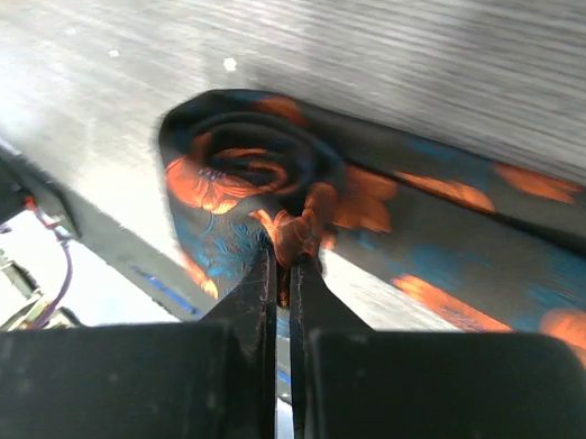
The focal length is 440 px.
**Question:** Range to the spot at pixel (x=111, y=142), in centimeters? Answer in a sentence.
**Answer:** The spot at pixel (x=111, y=142) has a depth from the camera of 27.4 cm.

**Question:** How much distance separates the camera from the spot at pixel (x=494, y=241), in centimeters? Answer in a sentence.
**Answer:** From the look of it, the spot at pixel (x=494, y=241) is 12.6 cm from the camera.

**Question:** Which is the closer of the two, the spot at pixel (x=420, y=58) or the spot at pixel (x=221, y=313)? Answer in a sentence.
**Answer:** Of the spot at pixel (x=420, y=58) and the spot at pixel (x=221, y=313), the shallower in depth is the spot at pixel (x=221, y=313).

**Question:** From the spot at pixel (x=484, y=270), how far is the spot at pixel (x=420, y=58), in centimeters? Answer in a sentence.
**Answer:** A straight line from the spot at pixel (x=484, y=270) to the spot at pixel (x=420, y=58) would be 6.5 cm long.

**Question:** From the camera's viewpoint, is the spot at pixel (x=341, y=266) closer in than the spot at pixel (x=316, y=164)? Write 1 for yes and 0 for no.
**Answer:** 0

**Question:** What distance is the spot at pixel (x=484, y=270) from the camera at, in centimeters? Answer in a sentence.
**Answer:** The z-distance from the camera to the spot at pixel (x=484, y=270) is 13.3 cm.

